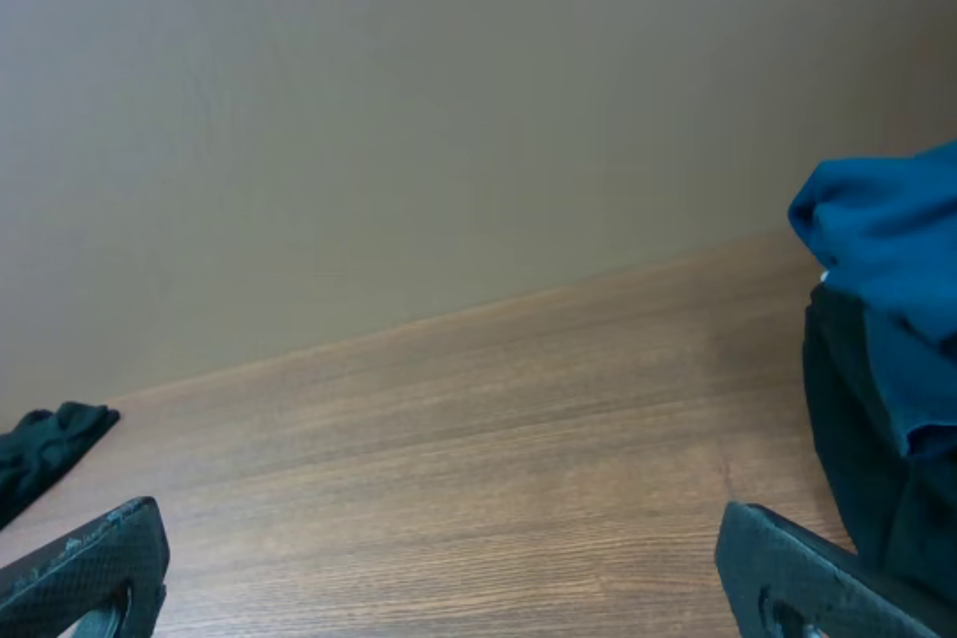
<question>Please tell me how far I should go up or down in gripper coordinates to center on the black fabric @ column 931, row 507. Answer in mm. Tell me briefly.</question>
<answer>It's 105 mm down.</answer>
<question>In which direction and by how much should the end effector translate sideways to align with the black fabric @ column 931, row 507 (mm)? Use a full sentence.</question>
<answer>Compared with the fingertips, the black fabric @ column 931, row 507 sits off to the side by 204 mm right.</answer>
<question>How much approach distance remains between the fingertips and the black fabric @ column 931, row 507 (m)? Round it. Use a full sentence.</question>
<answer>The approach depth from the fingertips to the black fabric @ column 931, row 507 is about 0.12 m.</answer>
